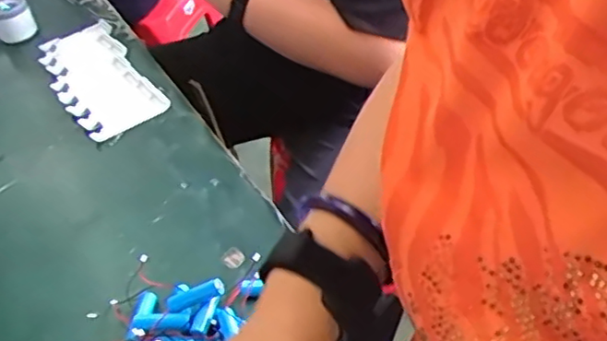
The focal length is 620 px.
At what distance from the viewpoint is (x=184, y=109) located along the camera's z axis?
0.755 metres

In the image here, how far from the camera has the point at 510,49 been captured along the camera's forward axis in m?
0.197

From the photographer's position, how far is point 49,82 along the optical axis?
834mm

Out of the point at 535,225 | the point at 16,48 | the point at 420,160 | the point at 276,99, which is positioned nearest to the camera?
the point at 535,225

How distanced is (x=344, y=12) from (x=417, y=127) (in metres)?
0.563

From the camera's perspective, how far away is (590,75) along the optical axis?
0.525 ft

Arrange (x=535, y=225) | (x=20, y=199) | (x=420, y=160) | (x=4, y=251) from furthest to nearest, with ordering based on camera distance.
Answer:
1. (x=20, y=199)
2. (x=4, y=251)
3. (x=420, y=160)
4. (x=535, y=225)

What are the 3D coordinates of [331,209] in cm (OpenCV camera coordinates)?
(1.5, 2.1, 33.8)

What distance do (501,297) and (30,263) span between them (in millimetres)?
520

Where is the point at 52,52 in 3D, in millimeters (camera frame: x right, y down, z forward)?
(-349, -164, 855)

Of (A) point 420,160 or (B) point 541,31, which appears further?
(A) point 420,160

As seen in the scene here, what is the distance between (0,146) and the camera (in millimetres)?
749

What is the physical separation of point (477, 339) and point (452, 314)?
11 mm

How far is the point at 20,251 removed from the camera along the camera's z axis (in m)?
0.613

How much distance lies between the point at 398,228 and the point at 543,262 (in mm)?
58

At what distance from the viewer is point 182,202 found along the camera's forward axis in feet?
2.106

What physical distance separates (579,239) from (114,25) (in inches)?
34.81

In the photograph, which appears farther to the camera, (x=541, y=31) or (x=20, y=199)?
(x=20, y=199)

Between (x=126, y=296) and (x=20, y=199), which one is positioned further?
(x=20, y=199)

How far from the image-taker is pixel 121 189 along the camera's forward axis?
66.6 centimetres

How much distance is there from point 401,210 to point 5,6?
851mm

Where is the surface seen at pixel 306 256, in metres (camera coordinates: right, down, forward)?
(0.002, 0.044, 0.314)

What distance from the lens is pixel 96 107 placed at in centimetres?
75.6
